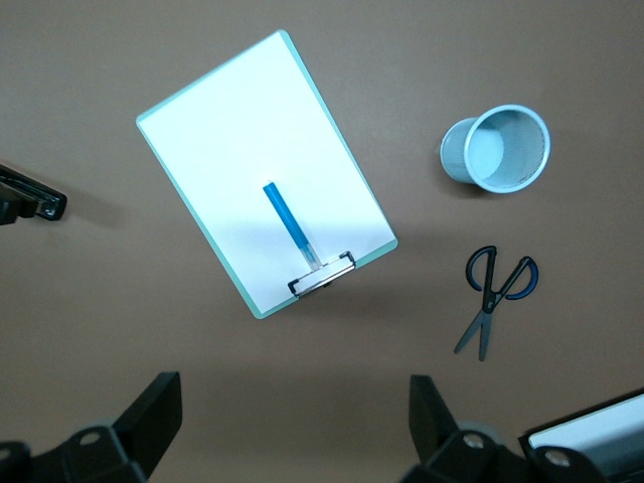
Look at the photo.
Prompt: Were the photo reflected across its vertical midline, where would the scissors end up, right or left?
Response: left

Prompt: Of two statements, 'the scissors is left of the centre' and 'the scissors is right of the centre', which is true, the first or the second?
Response: the second

